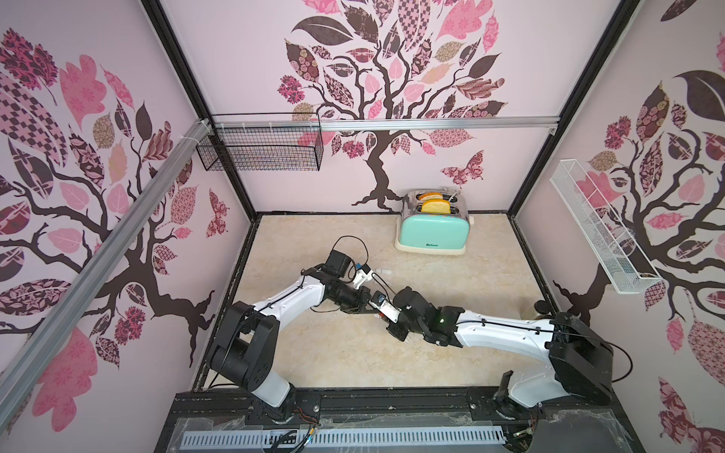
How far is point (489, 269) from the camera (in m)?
1.048
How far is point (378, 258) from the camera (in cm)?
108.7
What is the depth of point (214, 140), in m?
0.935
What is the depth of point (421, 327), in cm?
62.5
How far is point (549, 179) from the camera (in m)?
0.949
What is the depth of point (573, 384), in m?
0.446
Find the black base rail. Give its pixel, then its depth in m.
(594, 426), 0.724 m
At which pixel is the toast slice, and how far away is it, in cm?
(436, 206), 98.2 cm
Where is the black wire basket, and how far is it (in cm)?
(268, 141), 95.9 cm
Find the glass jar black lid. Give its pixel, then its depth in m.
(542, 306), 0.845 m
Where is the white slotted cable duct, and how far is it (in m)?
(423, 436), 0.713 m
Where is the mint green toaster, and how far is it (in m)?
(431, 221), 0.972 m
